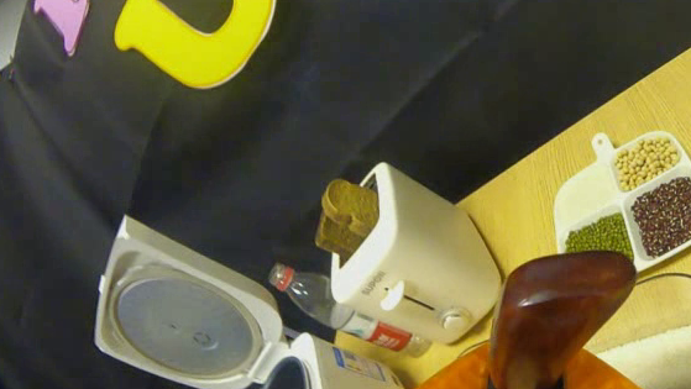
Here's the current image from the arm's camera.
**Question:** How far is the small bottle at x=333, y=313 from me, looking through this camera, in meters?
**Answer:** 0.438

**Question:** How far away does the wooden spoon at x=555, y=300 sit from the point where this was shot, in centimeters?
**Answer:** 6.7

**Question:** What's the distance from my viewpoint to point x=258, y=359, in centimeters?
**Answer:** 45.8

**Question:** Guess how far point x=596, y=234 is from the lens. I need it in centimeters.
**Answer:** 31.7

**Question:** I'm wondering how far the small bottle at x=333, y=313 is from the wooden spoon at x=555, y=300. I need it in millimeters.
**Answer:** 396

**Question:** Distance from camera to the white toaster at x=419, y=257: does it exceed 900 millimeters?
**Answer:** Nope.

